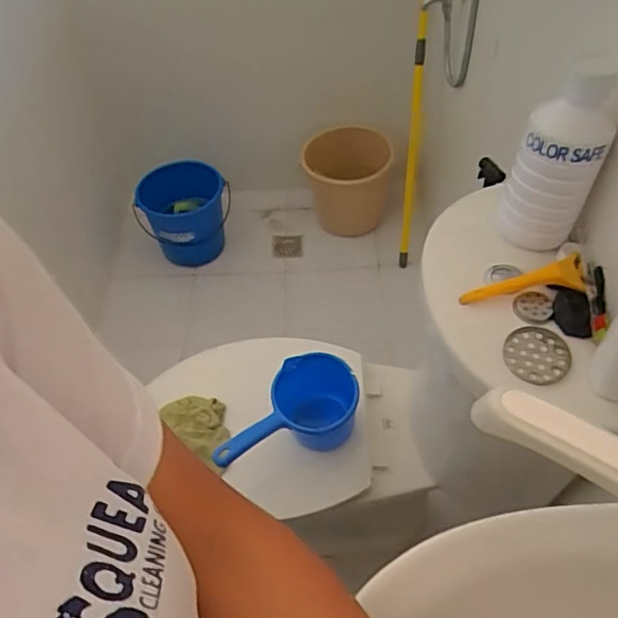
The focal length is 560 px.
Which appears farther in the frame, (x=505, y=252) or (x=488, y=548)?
(x=505, y=252)

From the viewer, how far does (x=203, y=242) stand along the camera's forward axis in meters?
1.73

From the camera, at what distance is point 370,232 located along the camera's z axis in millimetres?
1947

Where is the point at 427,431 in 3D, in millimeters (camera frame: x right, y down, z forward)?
(209, 217, 987)

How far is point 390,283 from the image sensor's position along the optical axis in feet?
5.80

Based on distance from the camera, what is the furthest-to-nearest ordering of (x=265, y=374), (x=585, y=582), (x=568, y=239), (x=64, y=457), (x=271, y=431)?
(x=265, y=374), (x=271, y=431), (x=568, y=239), (x=585, y=582), (x=64, y=457)

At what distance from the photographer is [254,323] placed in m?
1.82

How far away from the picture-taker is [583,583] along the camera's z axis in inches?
15.47

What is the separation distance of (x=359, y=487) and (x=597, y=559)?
1.903 ft

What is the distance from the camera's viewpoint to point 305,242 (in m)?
1.83

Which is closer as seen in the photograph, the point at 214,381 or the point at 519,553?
the point at 519,553

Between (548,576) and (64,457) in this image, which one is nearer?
(64,457)

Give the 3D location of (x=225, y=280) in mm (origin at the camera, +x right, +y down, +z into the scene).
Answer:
(-274, -92, 1813)

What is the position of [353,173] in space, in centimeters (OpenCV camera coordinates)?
(13.4, -41.0, 169.2)

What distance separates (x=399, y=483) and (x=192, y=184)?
114.4 centimetres

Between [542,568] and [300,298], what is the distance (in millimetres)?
1435

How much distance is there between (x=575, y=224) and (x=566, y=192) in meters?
0.06

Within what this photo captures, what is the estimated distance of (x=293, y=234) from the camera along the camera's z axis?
184.4 centimetres

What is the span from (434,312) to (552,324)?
15.2 cm

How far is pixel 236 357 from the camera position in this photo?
1.15m

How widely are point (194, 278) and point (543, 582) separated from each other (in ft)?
5.10

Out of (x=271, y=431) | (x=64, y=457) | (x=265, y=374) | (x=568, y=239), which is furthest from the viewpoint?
(x=265, y=374)

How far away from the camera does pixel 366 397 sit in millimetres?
1061
